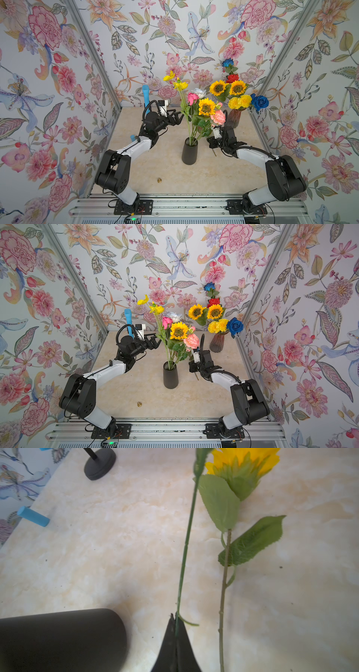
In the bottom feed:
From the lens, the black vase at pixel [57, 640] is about 113 mm away.
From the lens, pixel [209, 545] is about 197 mm away.
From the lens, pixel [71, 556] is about 298 mm away.
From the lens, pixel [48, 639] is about 108 mm away.
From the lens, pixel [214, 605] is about 168 mm away.
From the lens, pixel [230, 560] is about 155 mm away.
